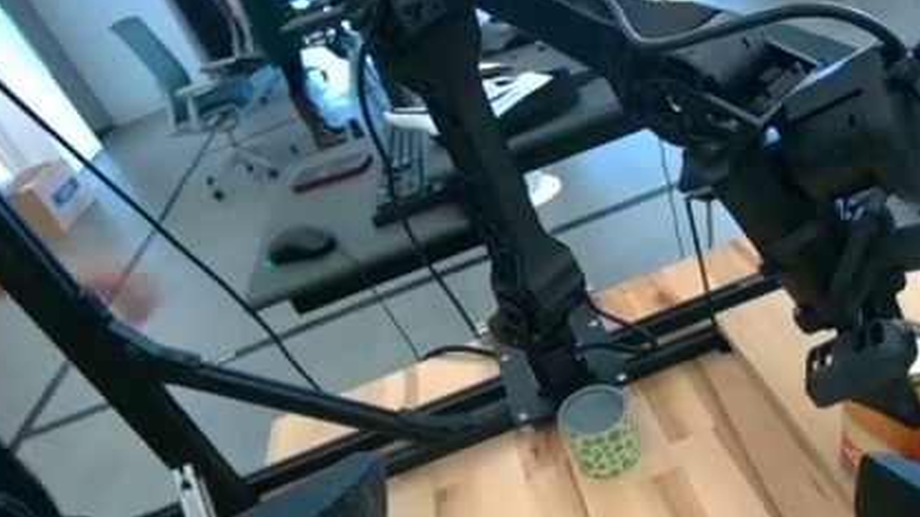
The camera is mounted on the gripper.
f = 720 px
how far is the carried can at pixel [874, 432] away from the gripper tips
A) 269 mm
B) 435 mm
B
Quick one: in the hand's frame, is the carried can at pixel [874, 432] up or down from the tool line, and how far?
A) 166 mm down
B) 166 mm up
A
